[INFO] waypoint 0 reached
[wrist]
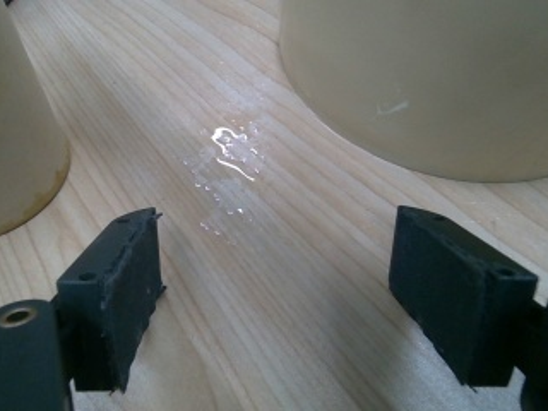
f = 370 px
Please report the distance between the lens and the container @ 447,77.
100 mm.
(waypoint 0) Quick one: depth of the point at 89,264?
62 mm.
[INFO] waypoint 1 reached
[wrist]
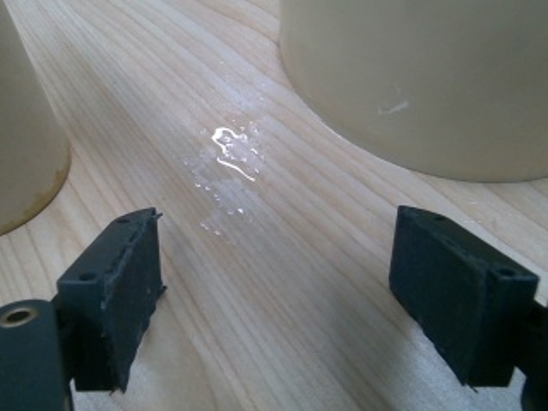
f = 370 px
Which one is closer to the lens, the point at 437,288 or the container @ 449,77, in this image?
The point at 437,288.
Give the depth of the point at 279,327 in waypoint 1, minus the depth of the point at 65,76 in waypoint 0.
-43 mm.
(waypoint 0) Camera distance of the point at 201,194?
118 mm.
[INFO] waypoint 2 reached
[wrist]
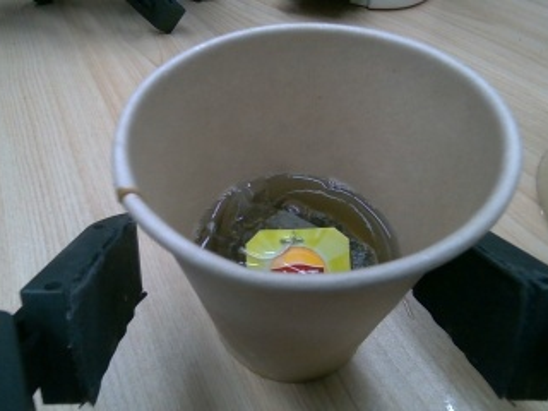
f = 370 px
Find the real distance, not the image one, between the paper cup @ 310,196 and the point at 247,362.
52 mm.
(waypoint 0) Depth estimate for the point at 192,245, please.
109 mm.
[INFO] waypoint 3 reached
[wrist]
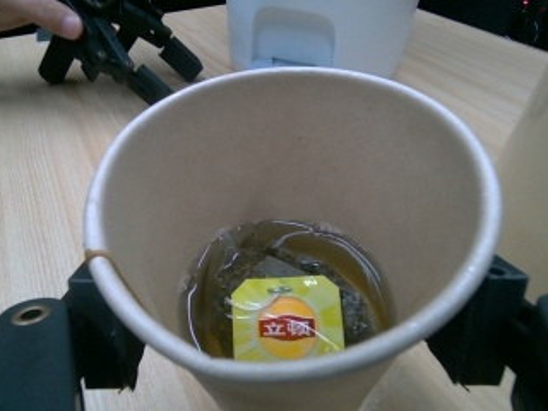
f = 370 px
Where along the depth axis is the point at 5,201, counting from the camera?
227 mm.
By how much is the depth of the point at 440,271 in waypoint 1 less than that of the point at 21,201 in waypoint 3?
153 mm.
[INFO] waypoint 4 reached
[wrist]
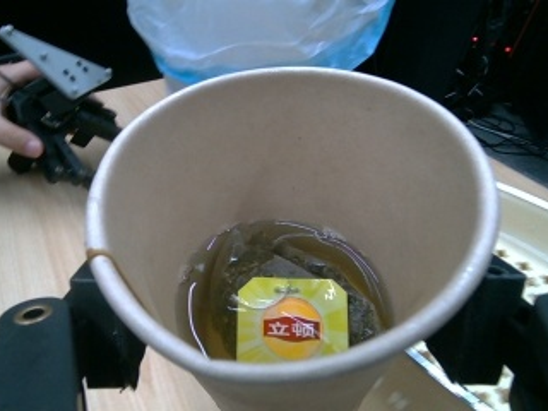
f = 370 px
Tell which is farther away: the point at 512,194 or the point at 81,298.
The point at 512,194.
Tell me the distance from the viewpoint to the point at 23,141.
310 mm.
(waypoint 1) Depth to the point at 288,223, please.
115 mm.
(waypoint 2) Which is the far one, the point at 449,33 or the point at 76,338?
The point at 449,33.
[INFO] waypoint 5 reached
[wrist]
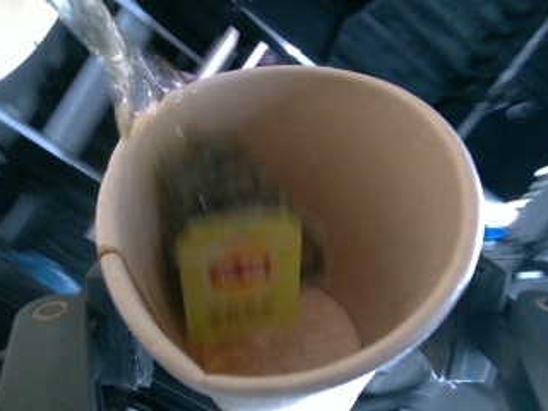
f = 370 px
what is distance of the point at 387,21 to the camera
1909 mm.
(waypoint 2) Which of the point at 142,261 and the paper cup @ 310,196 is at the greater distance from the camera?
The point at 142,261.
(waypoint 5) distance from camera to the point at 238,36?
1629 mm.
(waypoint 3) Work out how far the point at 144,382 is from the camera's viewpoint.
153 mm.
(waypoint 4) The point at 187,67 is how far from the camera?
312 mm.
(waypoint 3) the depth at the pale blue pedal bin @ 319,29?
307 mm.
